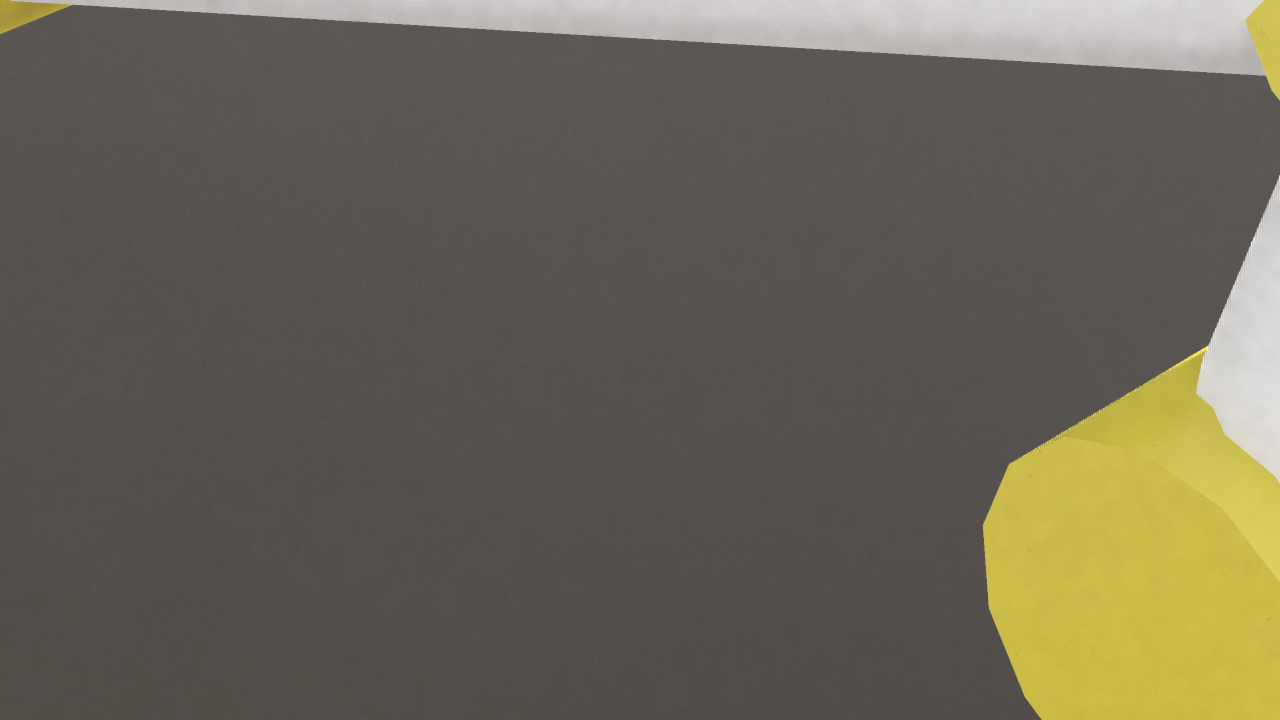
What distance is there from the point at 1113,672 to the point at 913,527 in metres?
0.44

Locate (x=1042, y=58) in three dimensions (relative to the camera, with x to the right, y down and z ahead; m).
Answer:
(0.050, -0.038, 0.411)

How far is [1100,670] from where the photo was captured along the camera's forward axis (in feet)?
1.50

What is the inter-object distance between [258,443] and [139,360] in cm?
4.1

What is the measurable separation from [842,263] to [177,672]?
28.4 cm

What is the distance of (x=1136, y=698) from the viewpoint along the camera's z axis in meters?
0.46

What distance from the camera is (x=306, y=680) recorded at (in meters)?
1.00

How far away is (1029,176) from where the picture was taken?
0.82 metres

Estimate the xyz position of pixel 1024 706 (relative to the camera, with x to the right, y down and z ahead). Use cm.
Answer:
(10.8, 9.8, 92.9)

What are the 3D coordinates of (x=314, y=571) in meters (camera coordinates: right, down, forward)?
(-0.096, 0.062, 0.973)

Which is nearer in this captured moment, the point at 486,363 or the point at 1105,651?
the point at 1105,651

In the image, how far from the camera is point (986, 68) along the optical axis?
0.80 meters

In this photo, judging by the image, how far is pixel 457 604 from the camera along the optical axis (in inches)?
37.99

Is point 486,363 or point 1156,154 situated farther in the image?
point 486,363

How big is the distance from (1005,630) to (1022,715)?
466 millimetres

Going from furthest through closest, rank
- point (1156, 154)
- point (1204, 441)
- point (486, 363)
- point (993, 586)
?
point (486, 363) > point (1156, 154) > point (993, 586) > point (1204, 441)

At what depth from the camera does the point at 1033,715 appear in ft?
3.05

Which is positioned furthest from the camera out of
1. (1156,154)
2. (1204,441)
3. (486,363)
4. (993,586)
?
(486,363)

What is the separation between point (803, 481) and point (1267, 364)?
1.571ft

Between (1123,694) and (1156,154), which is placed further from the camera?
(1156,154)

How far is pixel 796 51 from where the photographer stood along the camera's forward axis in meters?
0.81

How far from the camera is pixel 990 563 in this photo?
0.47 m

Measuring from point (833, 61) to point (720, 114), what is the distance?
35mm
